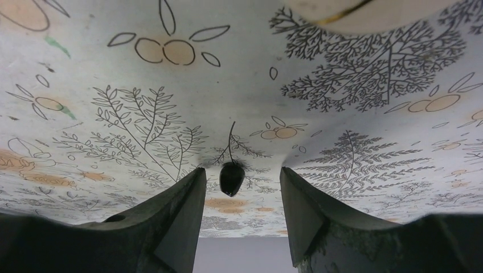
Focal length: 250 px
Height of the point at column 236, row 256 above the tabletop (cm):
4.3
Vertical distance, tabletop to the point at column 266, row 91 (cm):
0.0
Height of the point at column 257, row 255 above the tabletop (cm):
3.9
